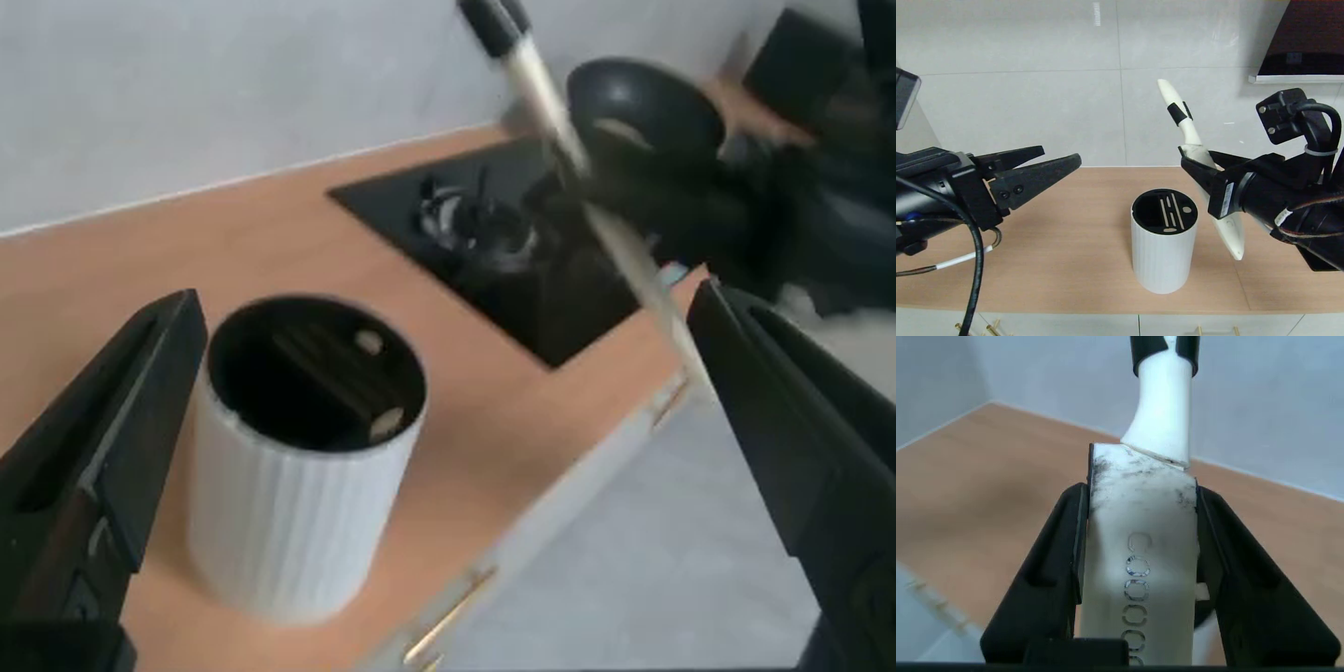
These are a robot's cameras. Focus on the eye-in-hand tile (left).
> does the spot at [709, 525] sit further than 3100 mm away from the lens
no
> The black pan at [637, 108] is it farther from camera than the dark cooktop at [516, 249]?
yes
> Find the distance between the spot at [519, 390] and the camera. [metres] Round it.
0.76 m
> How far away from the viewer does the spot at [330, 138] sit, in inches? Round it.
38 in
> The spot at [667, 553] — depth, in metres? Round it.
1.65 m
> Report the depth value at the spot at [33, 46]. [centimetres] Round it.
59 cm
